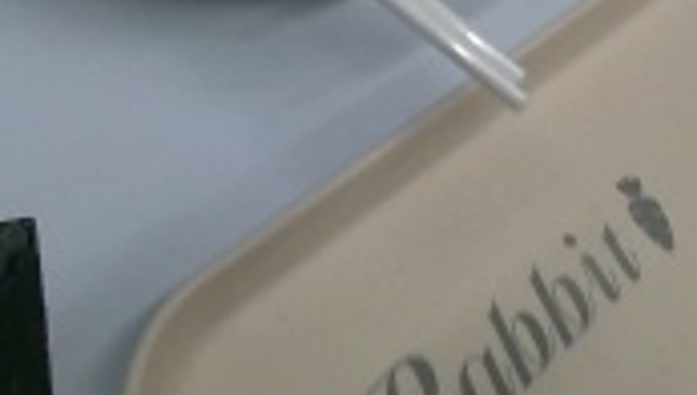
Euclidean the surface at [360, 30]–the surface at [304, 54]:
1.8 centimeters
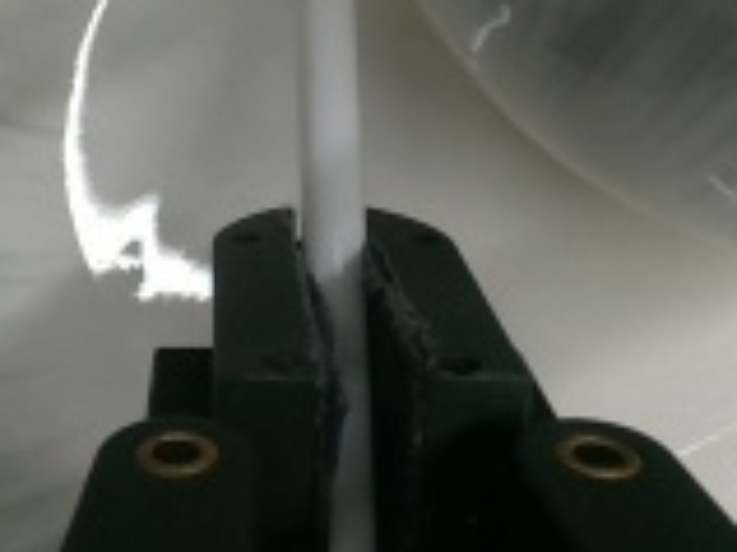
Euclidean the surface at [516, 224]–the white spoon at [331, 71]:
4.2 centimeters
